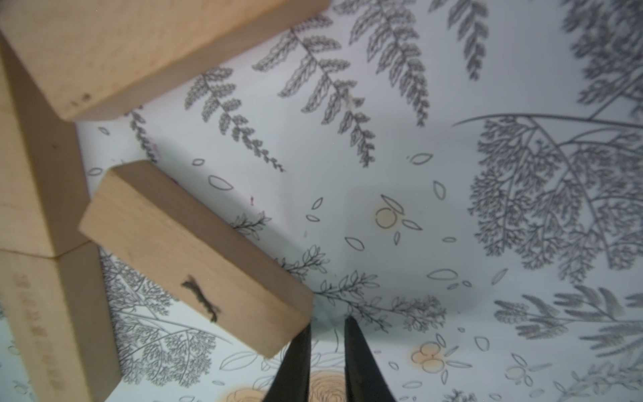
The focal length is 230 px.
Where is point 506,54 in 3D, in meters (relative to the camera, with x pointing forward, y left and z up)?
(0.063, -0.051, 0.039)

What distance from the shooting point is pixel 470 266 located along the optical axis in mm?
85

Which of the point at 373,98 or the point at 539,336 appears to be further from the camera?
the point at 539,336

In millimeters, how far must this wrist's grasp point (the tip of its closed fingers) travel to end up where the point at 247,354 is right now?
40

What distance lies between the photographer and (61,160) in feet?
0.23

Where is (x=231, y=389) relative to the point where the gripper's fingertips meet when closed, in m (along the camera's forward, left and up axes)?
(0.016, 0.047, -0.036)

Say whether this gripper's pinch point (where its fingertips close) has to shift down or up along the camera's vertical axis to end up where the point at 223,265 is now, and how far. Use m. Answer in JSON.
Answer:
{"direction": "up", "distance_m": 0.032}

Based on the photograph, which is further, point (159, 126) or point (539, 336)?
point (539, 336)

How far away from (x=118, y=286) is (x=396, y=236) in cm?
11.5

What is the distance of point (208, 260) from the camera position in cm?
7.0

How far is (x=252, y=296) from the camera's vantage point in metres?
0.07

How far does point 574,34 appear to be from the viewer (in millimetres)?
61

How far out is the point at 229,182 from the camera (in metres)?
0.08

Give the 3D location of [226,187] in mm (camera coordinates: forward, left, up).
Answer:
(78, 34, 5)

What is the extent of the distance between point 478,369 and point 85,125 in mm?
176

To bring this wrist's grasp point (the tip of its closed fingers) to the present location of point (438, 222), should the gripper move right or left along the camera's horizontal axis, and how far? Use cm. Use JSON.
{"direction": "right", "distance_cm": 4.0}

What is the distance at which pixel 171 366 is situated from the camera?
107 millimetres

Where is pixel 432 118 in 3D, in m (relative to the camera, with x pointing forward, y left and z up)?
(0.069, -0.033, 0.024)

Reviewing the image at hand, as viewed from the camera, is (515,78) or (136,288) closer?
(515,78)

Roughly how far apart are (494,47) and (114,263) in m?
0.15

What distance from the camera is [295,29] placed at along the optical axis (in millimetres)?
63

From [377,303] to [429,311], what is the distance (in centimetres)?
2.1

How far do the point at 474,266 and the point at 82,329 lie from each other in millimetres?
152

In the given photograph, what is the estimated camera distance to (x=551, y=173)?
7.3 cm

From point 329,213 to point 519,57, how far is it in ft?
0.23
